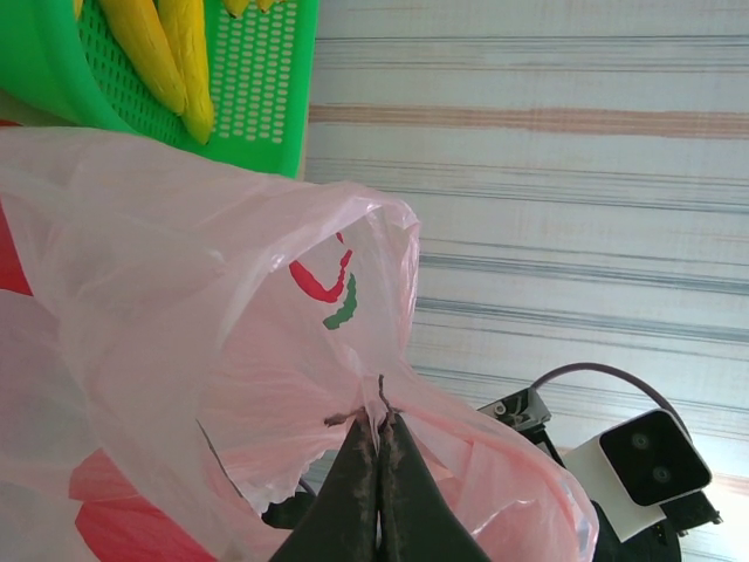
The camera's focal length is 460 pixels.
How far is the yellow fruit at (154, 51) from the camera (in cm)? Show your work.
Physical size: about 2.7 cm
Opposite edges: (131, 60), (168, 46)
Apparent size = sqrt((168 - 131)^2 + (60 - 46)^2) = 40 px
Depth = focal length * physical size / apparent size = 460 * 2.7 / 40 = 31.1 cm
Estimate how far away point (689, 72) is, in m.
0.640
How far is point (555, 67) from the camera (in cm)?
67.4
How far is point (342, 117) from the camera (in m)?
0.748
